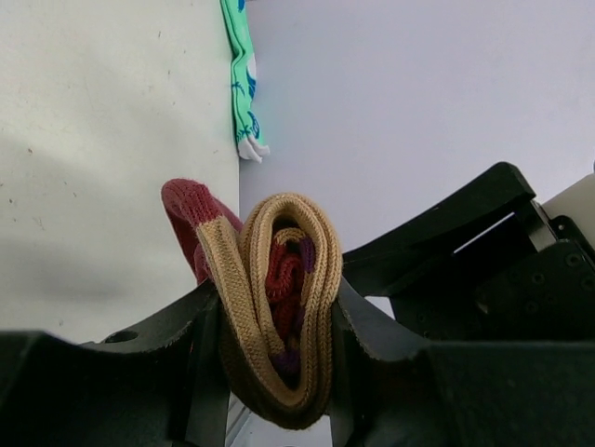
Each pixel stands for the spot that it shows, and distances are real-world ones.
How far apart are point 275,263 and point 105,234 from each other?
0.668 feet

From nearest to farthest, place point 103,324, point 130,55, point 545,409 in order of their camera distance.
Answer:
1. point 545,409
2. point 103,324
3. point 130,55

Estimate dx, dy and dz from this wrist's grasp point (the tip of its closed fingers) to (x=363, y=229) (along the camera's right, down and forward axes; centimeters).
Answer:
(12.5, -1.1, 49.3)

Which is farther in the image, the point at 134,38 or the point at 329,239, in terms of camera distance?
the point at 134,38

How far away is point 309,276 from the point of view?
0.345 feet

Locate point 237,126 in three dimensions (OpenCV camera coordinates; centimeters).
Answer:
(-9.7, -16.4, 60.0)

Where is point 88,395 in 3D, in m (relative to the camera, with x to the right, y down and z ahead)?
(-0.026, 0.021, 0.045)

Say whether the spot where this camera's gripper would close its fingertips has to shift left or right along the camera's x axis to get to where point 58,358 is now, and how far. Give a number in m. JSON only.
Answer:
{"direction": "left", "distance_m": 0.020}

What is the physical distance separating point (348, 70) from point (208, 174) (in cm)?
36.8

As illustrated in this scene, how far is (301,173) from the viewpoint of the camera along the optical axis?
0.670 metres

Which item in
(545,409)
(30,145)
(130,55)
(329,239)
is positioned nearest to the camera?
(545,409)

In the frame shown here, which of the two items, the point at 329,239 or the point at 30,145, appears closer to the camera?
the point at 329,239

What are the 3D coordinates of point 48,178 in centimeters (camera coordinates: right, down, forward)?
(-14.6, -2.8, 21.2)

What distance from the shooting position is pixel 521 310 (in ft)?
0.502

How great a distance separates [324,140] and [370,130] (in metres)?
0.084

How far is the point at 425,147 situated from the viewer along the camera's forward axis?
642mm

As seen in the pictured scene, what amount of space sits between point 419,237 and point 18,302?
0.207 metres

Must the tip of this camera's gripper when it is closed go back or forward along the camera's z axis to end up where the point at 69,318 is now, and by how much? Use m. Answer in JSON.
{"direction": "forward", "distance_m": 0.075}

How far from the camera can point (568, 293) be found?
13.9 centimetres

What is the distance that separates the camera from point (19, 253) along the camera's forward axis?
19.1 centimetres

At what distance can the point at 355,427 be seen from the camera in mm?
67

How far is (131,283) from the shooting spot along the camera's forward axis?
0.963 feet

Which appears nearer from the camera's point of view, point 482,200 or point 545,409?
point 545,409

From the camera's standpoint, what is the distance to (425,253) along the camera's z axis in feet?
0.577

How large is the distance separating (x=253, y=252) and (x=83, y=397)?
6.5cm

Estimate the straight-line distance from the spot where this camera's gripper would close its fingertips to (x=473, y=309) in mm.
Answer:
96

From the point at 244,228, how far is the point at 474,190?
0.368ft
